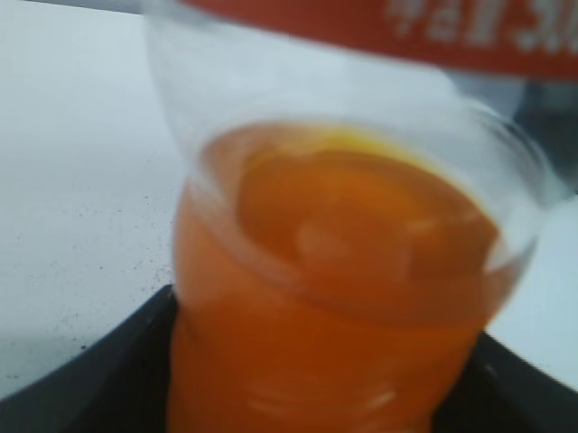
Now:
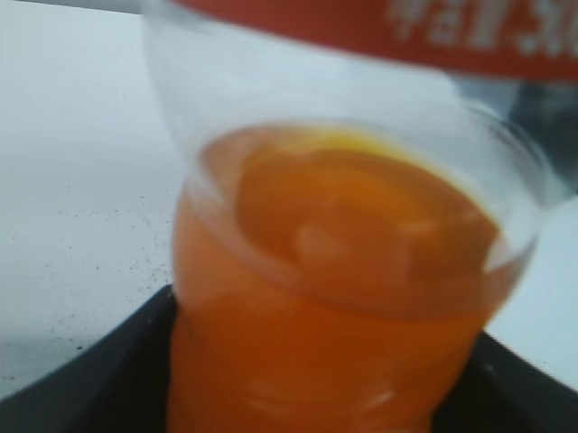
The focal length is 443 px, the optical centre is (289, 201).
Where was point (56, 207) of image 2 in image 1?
[59, 207]
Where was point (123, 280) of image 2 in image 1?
[126, 279]
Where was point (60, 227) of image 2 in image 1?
[63, 227]
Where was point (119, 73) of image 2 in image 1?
[122, 73]
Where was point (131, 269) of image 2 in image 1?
[134, 269]
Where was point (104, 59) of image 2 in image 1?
[107, 59]
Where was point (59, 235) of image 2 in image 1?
[62, 235]
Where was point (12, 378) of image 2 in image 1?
[15, 377]
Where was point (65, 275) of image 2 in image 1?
[68, 274]
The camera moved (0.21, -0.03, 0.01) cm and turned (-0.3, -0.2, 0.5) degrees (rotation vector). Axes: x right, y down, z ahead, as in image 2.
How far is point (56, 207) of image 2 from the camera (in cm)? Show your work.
In image 1: (59, 207)
Lens distortion: small
With the camera's turn undone = (59, 207) rotated by (0.3, 0.2, -0.5) degrees = (61, 207)
Parallax in x = 61 - 56 = 5 px, too small to triangulate
Depth ≈ 19.0 cm
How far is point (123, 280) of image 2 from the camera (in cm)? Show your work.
In image 1: (126, 279)
Lens distortion: small
With the camera's turn undone = (126, 279) rotated by (0.3, 0.2, -0.5) degrees = (129, 278)
Parallax in x = 129 - 123 = 6 px, too small to triangulate
Depth ≈ 16.2 cm
